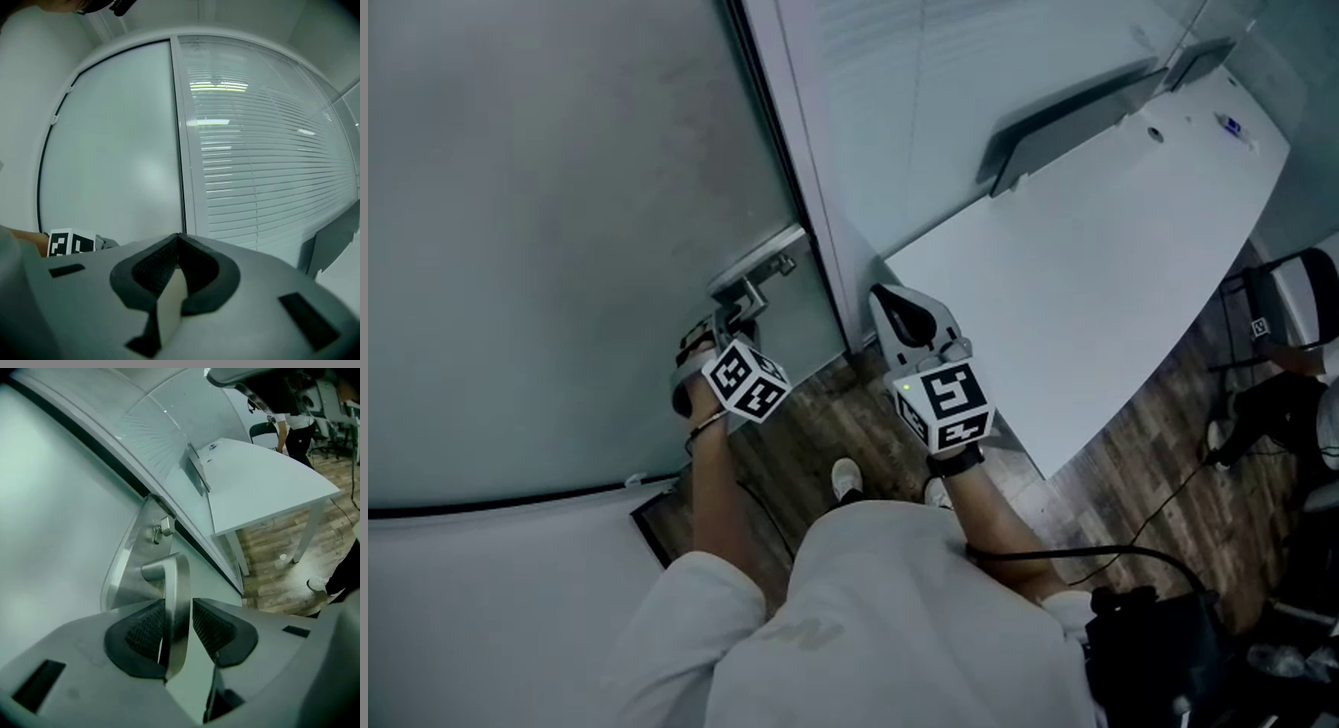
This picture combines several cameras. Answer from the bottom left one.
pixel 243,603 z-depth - 79.0 cm
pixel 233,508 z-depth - 44.7 cm
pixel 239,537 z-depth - 115.1 cm
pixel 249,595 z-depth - 80.0 cm
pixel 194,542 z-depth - 27.8 cm
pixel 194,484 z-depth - 54.5 cm
